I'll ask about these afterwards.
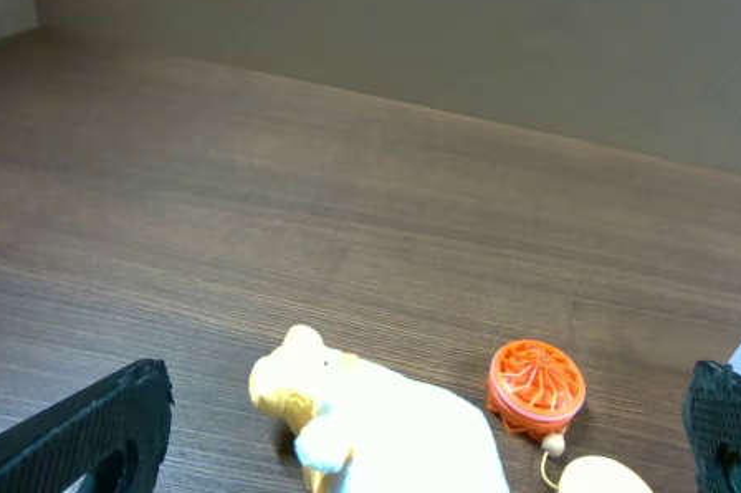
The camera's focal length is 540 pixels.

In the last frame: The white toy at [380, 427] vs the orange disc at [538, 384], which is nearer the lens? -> The white toy.
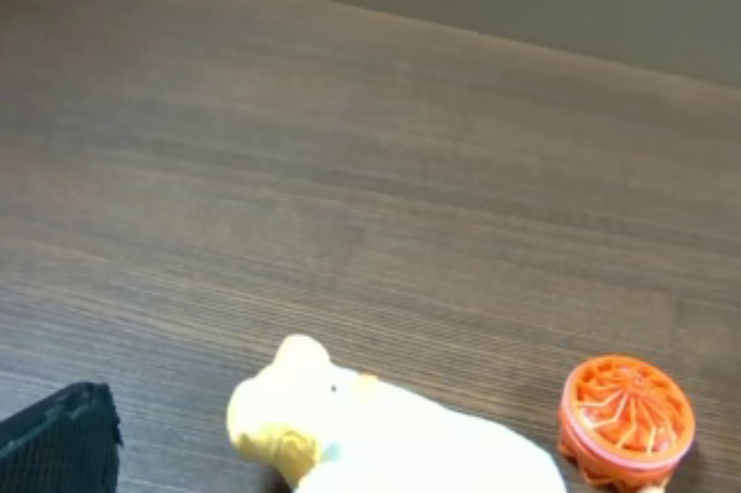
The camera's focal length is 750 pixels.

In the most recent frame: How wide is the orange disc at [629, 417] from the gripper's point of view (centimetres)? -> About 5.0 centimeters.
